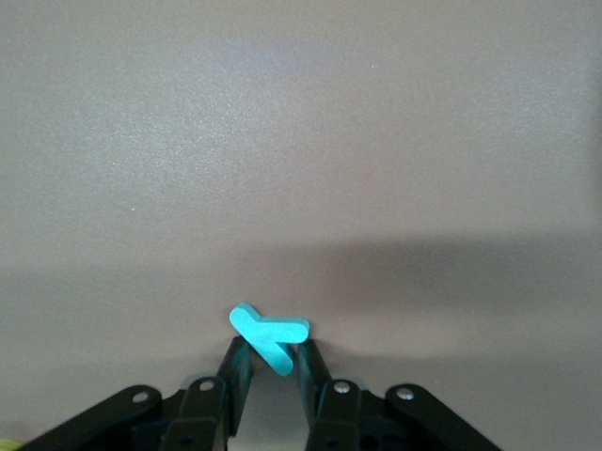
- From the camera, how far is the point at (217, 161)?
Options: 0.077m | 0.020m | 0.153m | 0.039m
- 0.153m
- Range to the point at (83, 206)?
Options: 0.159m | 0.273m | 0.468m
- 0.159m
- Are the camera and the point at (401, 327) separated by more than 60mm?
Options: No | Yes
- Yes
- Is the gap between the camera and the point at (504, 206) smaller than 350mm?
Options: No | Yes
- Yes
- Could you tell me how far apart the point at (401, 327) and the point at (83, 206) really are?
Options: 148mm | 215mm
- 148mm
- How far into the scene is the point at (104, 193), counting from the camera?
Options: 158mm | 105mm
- 158mm
